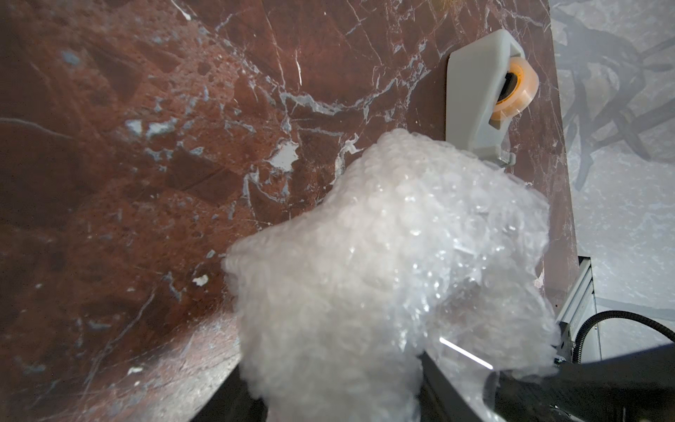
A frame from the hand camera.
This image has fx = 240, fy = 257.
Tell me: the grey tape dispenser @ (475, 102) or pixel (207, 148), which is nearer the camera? pixel (207, 148)
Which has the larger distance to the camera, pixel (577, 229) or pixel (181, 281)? pixel (577, 229)
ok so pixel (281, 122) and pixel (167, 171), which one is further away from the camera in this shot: pixel (281, 122)
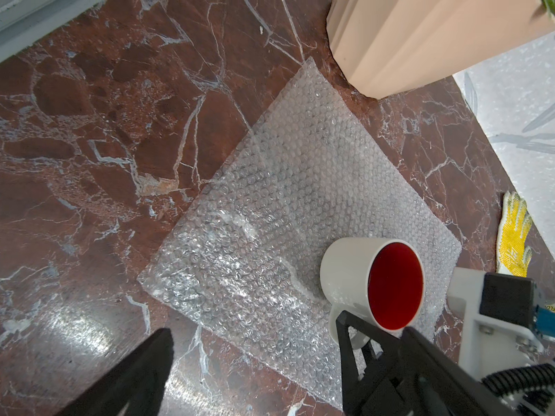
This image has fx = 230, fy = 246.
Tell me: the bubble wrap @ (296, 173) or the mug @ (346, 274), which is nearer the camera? the mug
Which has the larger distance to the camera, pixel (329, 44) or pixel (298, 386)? pixel (329, 44)
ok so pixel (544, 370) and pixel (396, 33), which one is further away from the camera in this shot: pixel (396, 33)
